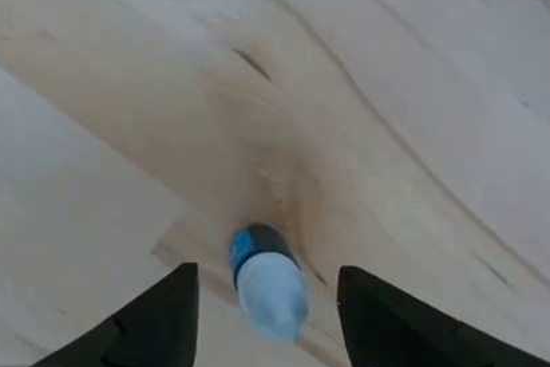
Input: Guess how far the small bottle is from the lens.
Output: 11.1 cm
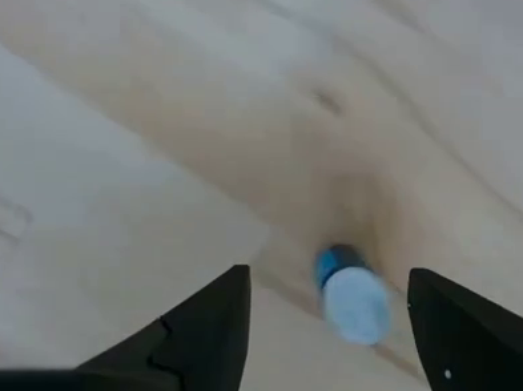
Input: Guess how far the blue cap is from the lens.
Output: 12.6 cm
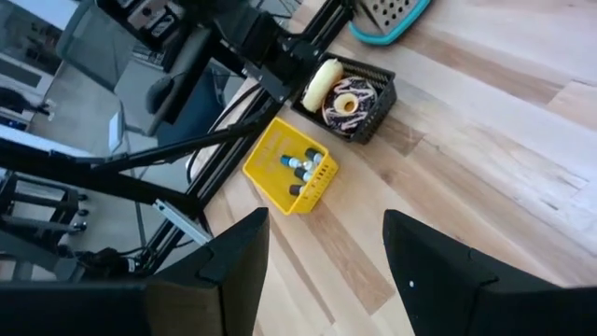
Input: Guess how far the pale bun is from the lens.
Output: 43.9 cm
